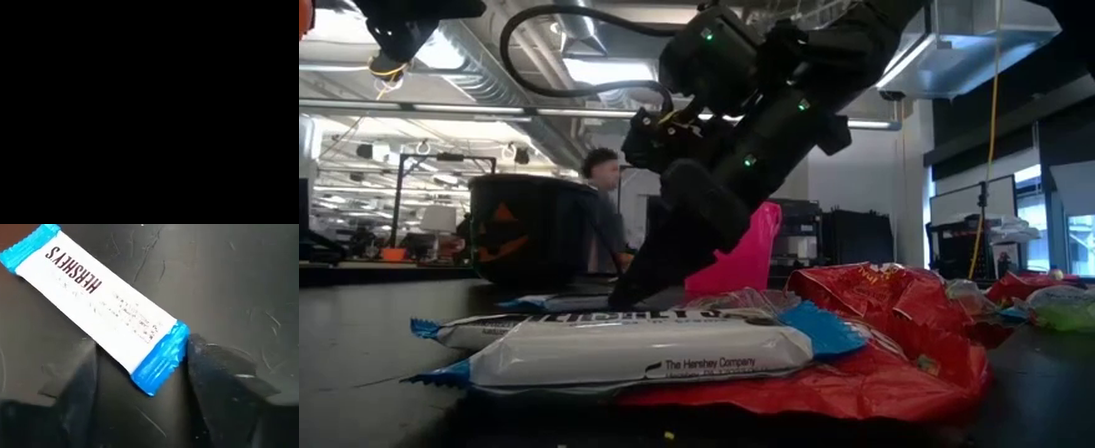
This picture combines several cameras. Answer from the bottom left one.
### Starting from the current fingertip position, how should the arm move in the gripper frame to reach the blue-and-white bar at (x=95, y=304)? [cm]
2.0cm left / 1.9cm up / 0.7cm forward

